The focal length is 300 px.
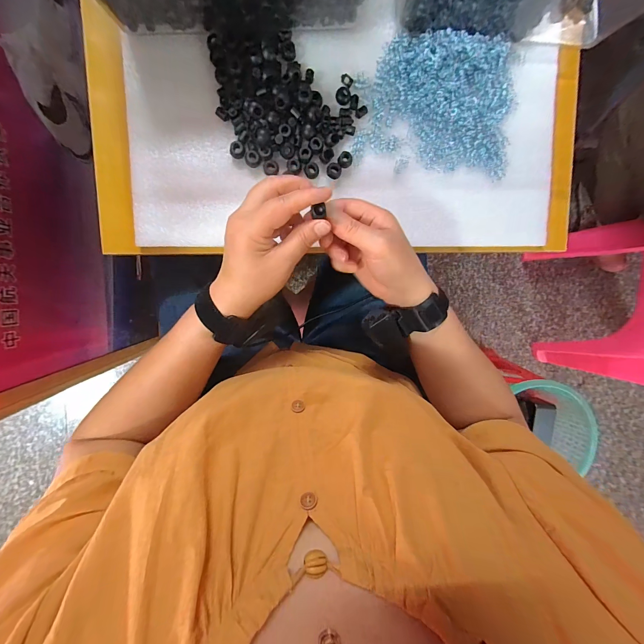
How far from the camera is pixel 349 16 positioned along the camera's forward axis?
1.051 ft

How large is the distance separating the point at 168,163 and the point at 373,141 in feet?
0.786

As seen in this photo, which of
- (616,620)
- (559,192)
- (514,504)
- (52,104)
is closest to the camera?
(616,620)

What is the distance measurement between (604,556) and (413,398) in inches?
6.12

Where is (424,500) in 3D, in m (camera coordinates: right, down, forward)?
(0.072, 0.126, 0.212)

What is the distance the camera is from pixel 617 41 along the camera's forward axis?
2.283 feet

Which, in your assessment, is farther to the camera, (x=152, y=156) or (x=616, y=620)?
(x=152, y=156)

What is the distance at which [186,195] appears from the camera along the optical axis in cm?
35.1

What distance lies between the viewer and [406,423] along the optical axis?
0.263m

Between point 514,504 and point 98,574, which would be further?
point 514,504

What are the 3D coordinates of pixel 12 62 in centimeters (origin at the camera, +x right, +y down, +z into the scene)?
(-38.8, -32.5, 37.8)

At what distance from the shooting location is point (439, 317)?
1.079 feet

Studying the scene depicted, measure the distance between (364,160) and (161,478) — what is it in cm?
37.7

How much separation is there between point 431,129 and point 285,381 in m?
0.341

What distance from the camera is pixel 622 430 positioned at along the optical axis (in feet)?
3.206

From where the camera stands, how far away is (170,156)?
1.125ft

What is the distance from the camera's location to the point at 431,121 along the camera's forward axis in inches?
14.15

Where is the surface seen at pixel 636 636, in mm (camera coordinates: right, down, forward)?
(170, 170, 164)

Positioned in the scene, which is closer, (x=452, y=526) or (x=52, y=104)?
(x=452, y=526)

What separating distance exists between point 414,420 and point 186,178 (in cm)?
35.7

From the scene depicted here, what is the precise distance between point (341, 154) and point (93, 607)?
424 millimetres

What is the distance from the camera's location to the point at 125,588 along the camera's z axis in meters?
0.164

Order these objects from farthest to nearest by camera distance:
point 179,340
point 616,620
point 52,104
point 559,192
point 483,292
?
point 483,292 → point 52,104 → point 559,192 → point 179,340 → point 616,620
